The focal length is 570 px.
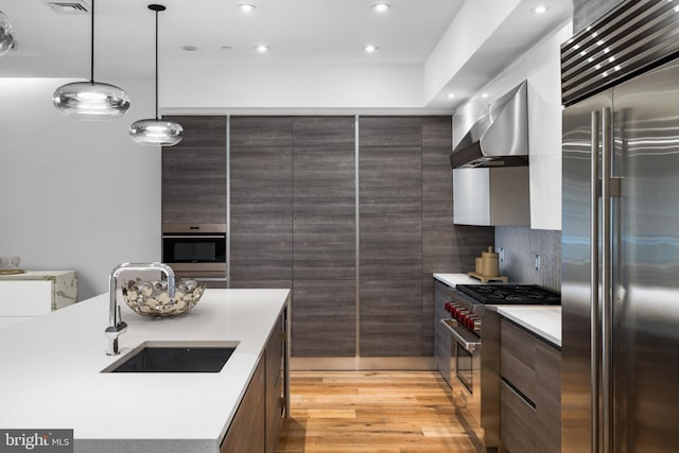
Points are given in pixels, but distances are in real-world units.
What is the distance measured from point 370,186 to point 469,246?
104 centimetres

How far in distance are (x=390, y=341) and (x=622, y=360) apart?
11.6 feet

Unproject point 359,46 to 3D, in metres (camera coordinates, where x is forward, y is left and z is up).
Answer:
(4.39, -0.15, 1.39)

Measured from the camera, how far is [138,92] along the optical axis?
545cm

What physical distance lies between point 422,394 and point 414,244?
134 centimetres

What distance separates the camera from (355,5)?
354 cm

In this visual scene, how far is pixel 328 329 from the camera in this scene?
5086 mm

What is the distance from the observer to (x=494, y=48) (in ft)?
10.5

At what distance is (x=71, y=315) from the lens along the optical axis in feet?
9.36

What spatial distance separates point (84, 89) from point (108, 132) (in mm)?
3342

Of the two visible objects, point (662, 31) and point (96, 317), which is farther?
point (96, 317)

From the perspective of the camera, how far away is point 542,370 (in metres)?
2.47

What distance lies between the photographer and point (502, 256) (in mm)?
4758

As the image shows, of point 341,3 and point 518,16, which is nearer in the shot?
point 518,16

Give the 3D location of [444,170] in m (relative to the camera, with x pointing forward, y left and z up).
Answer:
(5.12, -0.94, 0.51)

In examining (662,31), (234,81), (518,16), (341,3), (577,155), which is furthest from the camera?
(234,81)

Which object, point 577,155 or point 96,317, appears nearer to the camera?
point 577,155

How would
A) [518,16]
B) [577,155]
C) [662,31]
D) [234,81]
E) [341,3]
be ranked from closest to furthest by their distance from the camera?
[662,31] < [577,155] < [518,16] < [341,3] < [234,81]

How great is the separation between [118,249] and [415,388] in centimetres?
312

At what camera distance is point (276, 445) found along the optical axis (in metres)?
2.97

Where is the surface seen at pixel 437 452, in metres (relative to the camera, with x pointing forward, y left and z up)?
(3.30, -0.57, -1.31)

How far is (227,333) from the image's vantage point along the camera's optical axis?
2363 millimetres

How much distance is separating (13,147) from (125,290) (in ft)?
12.1
